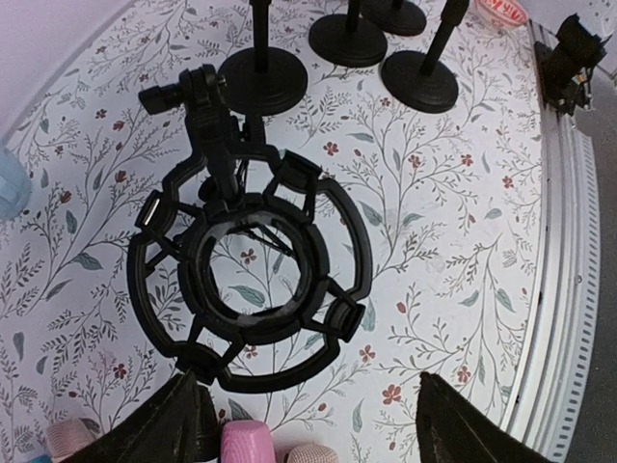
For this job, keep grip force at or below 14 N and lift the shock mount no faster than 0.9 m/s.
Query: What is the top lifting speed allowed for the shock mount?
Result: 0.9 m/s
Query: Is the spot at pixel column 171, row 283 or is the spot at pixel column 539, row 177 the farther one from the camera? Answer in a sentence.
Result: That's the spot at pixel column 539, row 177.
Query: Is the spot at pixel column 389, row 343 nearer to the camera than the spot at pixel column 326, row 61, or the other way round? Answer in a sentence.
Result: The spot at pixel column 389, row 343 is in front.
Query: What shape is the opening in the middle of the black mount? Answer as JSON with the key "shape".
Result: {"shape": "round"}
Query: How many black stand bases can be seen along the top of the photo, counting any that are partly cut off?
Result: Four
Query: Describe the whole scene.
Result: A black microphone shock mount rests on a white surface printed with leaves and small red flowers. Black stands are behind it, and several pink items are at the bottom edge. Two dark, blurry gripper fingers reach in from below, and a ribbed edge runs down the right side with grey beyond it.
Query: Is the spot at pixel column 235, row 152 nearer the camera than the shock mount at column 253, row 279, or is it the reverse? Tell me briefly.
Result: the spot at pixel column 235, row 152
